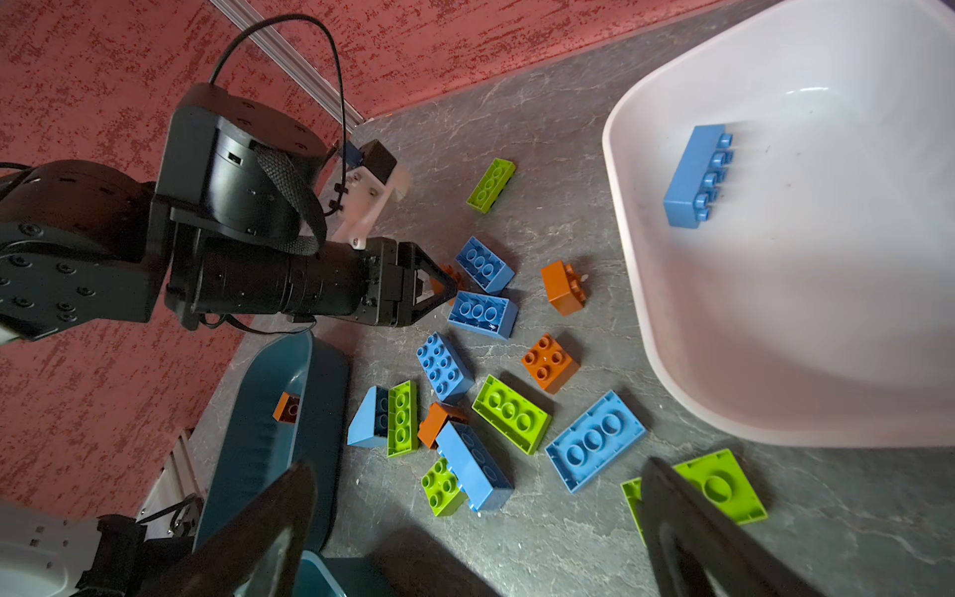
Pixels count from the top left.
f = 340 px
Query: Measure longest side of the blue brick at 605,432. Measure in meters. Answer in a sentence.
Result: The actual length of the blue brick at 605,432 is close to 0.065 m.
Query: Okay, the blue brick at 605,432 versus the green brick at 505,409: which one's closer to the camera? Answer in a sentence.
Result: Of the two, the blue brick at 605,432 and the green brick at 505,409, the one nearest the camera is the blue brick.
